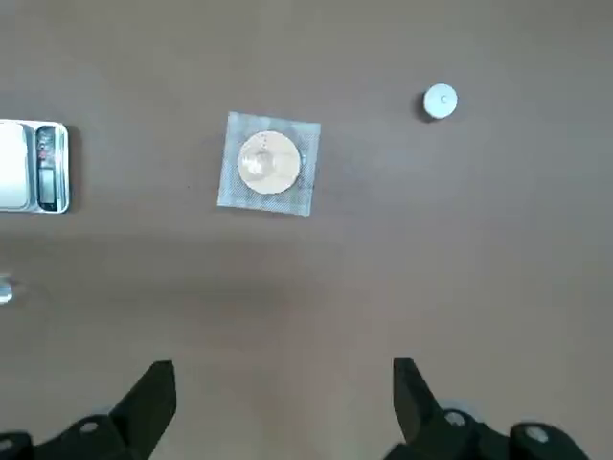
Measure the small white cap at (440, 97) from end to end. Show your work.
Real size ~ 5.3 cm
Opposite edges: (440, 83), (440, 118)
Size in the image = 118 - 83 = 35 px
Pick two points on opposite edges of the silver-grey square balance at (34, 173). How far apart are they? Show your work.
Real size ~ 14.9 cm
Opposite edges: (34, 121), (34, 212)
Size in the image = 212 - 121 = 91 px
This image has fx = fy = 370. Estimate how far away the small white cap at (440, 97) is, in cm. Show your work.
Depth = focal length * real size / size in the image = 370 * 5.3 / 35 = 56.0 cm
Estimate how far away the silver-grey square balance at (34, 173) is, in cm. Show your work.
Depth = focal length * real size / size in the image = 370 * 14.9 / 91 = 60.6 cm
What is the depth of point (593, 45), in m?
0.597
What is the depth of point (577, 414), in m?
0.668
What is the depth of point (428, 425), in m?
0.105
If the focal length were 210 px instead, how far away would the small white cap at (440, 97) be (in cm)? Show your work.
Depth = focal length * real size / size in the image = 210 * 5.3 / 35 = 31.8 cm
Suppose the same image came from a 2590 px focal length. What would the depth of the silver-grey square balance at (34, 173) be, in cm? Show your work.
Depth = focal length * real size / size in the image = 2590 * 14.9 / 91 = 424.1 cm
